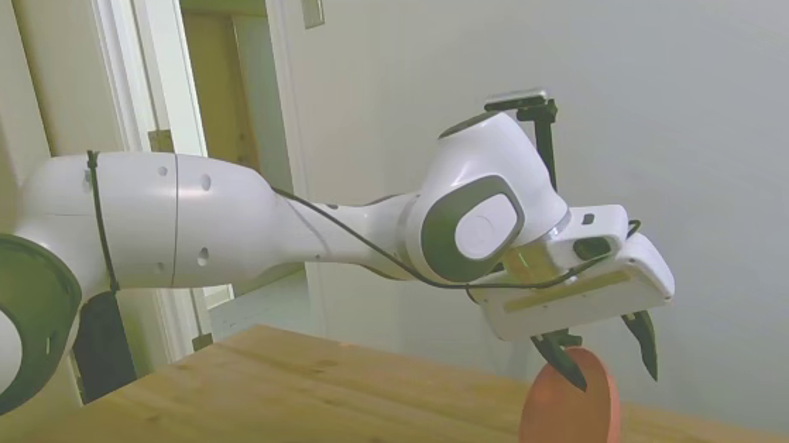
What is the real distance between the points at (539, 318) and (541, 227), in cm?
12.6
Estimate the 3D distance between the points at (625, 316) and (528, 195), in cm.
17.4
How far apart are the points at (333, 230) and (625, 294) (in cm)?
30.0
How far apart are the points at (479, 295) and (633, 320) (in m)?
0.159
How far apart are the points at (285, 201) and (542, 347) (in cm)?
34.7
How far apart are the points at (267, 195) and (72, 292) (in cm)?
16.3
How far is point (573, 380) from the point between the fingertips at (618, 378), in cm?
4.8
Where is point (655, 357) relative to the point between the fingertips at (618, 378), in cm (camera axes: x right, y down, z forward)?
1.4, -3.3, -4.9
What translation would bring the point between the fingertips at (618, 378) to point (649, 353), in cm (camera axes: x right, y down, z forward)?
0.8, -3.7, -4.9
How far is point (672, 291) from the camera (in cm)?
53.2
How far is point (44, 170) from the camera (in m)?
0.390
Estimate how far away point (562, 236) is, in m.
0.540
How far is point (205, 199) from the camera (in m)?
0.407
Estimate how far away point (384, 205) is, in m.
0.591
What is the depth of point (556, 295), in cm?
59.2
